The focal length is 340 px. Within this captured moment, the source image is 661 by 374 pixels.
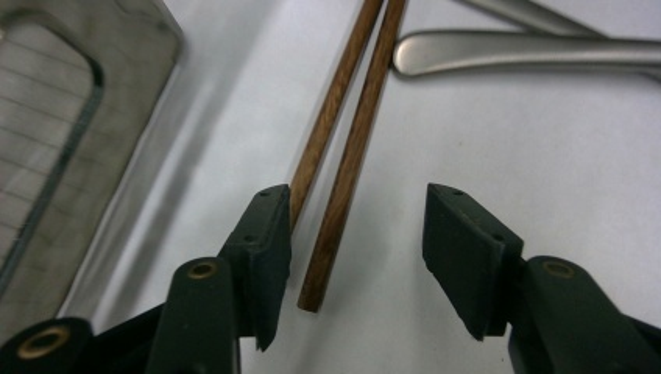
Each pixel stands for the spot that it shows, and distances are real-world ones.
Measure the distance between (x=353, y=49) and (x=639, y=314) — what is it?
0.147 metres

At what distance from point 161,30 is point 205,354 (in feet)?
0.355

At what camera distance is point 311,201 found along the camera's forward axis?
0.125m

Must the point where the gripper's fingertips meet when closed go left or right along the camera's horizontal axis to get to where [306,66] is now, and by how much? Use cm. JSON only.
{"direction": "left", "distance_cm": 1.9}

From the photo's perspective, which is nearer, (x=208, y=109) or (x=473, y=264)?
(x=473, y=264)

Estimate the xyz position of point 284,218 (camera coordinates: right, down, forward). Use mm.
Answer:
(-12, 8, 89)

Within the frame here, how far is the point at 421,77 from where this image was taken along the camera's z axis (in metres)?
0.130

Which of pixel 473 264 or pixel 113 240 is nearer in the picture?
pixel 473 264

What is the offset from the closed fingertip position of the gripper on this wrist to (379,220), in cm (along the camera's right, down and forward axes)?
(0.9, 0.5, 1.2)

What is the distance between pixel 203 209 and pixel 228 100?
4.2 centimetres

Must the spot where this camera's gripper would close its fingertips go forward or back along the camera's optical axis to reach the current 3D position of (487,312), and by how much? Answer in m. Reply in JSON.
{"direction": "back", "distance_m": 0.042}

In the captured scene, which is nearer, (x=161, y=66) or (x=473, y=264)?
(x=473, y=264)

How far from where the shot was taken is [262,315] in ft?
0.232

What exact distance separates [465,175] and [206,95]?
0.103 m

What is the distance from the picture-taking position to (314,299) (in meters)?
0.117

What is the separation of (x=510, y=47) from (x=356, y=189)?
0.081m

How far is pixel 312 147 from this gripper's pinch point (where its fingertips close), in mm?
30

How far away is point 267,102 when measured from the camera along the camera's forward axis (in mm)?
130

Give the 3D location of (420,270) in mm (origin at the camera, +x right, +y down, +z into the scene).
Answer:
(33, 30, 124)

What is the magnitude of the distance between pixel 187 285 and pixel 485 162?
0.113 m

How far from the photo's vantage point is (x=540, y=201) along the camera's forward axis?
129 millimetres

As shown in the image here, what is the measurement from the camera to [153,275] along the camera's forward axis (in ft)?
0.393

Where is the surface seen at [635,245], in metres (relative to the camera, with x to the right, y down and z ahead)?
(0.117, 0.022, 0.129)

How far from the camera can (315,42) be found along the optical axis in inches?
5.26

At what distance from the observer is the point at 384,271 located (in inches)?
4.86
